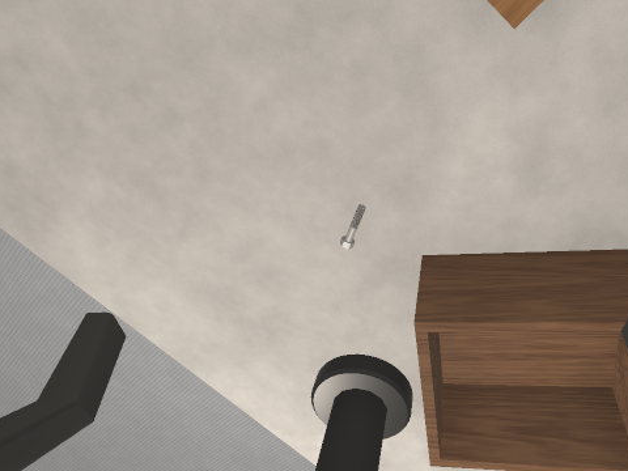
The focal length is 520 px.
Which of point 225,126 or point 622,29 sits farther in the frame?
point 225,126

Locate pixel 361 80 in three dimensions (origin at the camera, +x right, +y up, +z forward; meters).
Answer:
(0.031, 0.100, 0.333)

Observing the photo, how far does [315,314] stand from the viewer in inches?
17.32

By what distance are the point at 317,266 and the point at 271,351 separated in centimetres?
10.8

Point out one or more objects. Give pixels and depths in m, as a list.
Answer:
- bin [535,374]: 0.412 m
- bolt [352,229]: 0.381 m

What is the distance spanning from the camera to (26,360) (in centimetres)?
161.1

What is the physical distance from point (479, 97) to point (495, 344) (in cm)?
20.0

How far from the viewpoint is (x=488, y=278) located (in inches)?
13.59

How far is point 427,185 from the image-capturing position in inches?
14.07

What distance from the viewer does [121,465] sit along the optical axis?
178.4 centimetres

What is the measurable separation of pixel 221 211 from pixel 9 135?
17.5 centimetres

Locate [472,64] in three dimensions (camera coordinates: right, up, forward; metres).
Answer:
(0.097, 0.104, 0.311)

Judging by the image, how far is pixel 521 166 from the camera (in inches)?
13.16

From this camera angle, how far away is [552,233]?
35.2cm

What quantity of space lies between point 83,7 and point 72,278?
0.239 m

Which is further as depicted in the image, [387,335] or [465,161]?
[387,335]

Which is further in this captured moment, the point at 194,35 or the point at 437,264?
the point at 437,264

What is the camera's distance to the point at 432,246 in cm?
38.0
